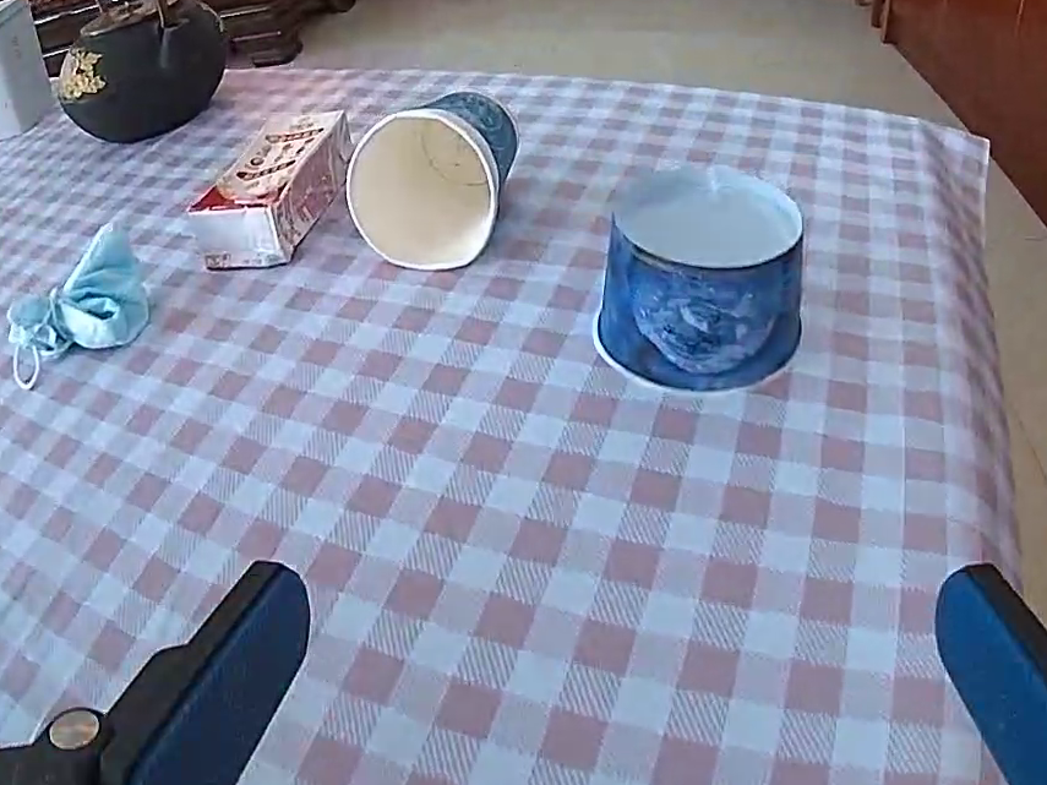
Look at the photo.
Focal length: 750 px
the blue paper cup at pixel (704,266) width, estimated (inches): 2.7
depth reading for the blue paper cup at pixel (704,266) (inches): 9.6
